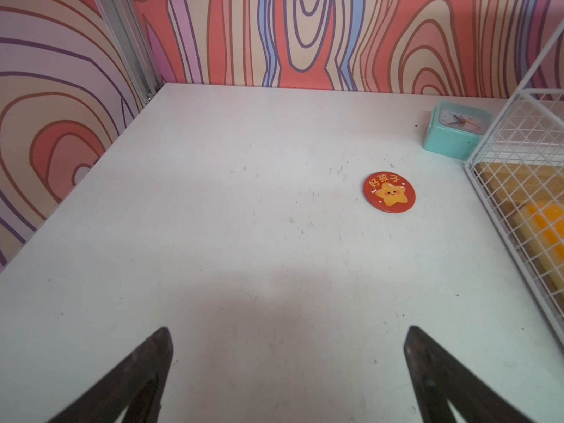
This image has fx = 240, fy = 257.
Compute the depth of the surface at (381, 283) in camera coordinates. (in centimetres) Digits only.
18.2
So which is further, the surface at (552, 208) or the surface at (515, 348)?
surface at (552, 208)
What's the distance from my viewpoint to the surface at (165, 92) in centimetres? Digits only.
37.0
